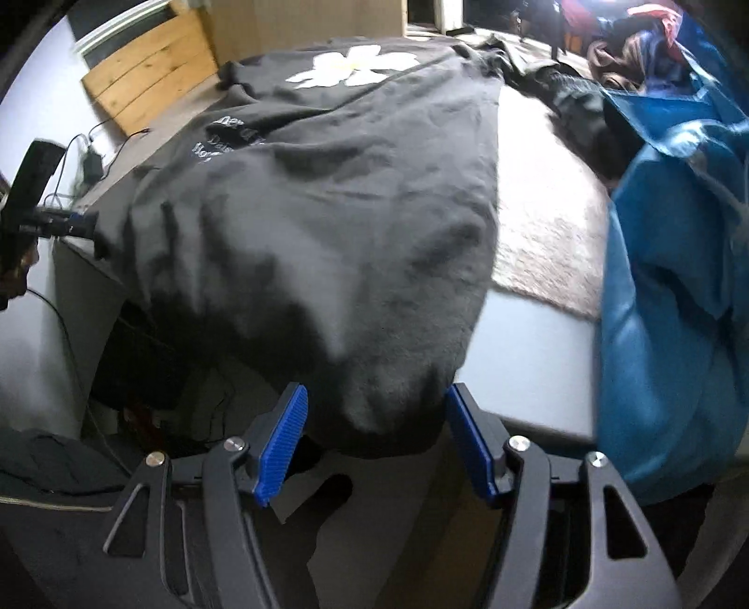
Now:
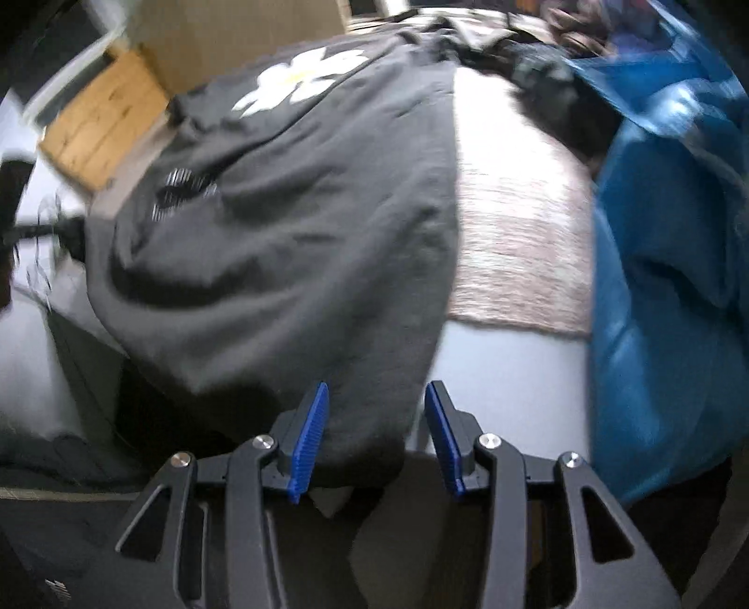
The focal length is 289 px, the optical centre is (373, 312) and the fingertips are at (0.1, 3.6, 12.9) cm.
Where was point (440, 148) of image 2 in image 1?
[483, 143]
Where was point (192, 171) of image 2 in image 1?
[243, 121]
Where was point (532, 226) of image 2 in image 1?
[555, 222]
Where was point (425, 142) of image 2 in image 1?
[470, 136]
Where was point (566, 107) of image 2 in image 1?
[595, 134]
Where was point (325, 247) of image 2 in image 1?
[371, 204]
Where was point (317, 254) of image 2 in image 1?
[363, 209]
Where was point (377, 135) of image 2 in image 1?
[427, 123]
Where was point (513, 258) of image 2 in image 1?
[536, 243]
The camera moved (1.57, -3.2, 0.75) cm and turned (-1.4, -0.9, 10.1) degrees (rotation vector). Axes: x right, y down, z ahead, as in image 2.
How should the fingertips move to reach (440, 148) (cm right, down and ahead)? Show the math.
Same point in image 1: (483, 143)
Lens distortion: too large to triangulate
Estimated depth ≈ 16.3 cm
Right of the camera ≈ 4.4 cm
Down from the camera ≈ -10.7 cm
Offset = (right, down, depth) − fingertips = (4.4, -10.7, 16.3) − (0.1, 3.6, 12.9) = (4.3, -14.3, 3.4) cm
Between the fingers? no
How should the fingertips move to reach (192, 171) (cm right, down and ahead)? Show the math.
Same point in image 1: (243, 121)
Lens distortion: too large to triangulate
Estimated depth ≈ 19.9 cm
Right of the camera ≈ -16.3 cm
Down from the camera ≈ -12.7 cm
Offset = (right, down, depth) − fingertips = (-16.3, -12.7, 19.9) − (0.1, 3.6, 12.9) = (-16.4, -16.3, 7.0) cm
Between the fingers? no
